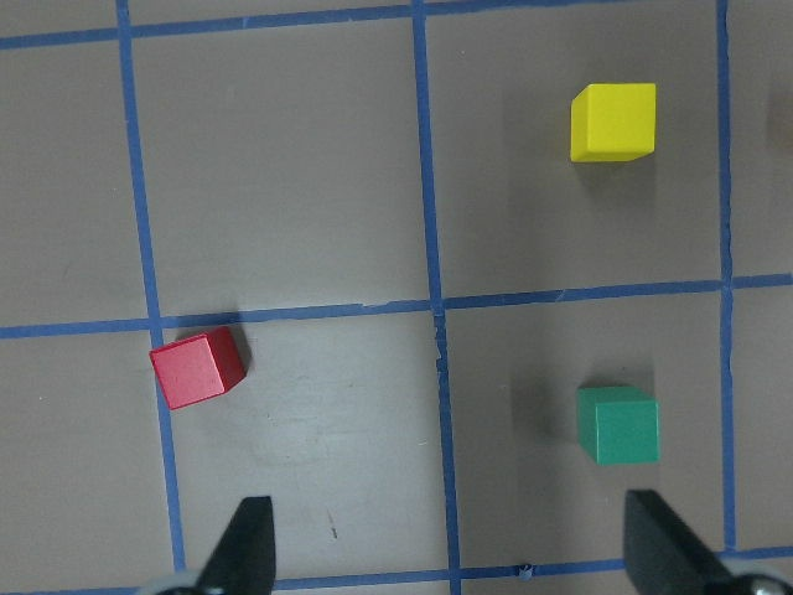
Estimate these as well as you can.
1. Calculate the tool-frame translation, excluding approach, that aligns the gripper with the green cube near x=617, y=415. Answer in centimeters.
15.2 to the right and 6.2 down
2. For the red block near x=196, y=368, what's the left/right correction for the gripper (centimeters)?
17.0 to the left
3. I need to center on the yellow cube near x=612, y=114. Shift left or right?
right
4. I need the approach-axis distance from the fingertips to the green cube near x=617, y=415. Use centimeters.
27.4
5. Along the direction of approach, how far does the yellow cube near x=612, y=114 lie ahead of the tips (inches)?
11.0
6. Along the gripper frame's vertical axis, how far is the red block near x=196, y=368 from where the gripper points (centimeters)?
2.7 down
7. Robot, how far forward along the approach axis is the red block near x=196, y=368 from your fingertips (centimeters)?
27.7
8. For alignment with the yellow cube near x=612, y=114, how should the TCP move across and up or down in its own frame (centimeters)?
14.0 to the right and 16.2 up
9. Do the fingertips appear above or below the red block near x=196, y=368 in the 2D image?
below
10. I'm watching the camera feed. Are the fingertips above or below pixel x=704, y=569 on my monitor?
above
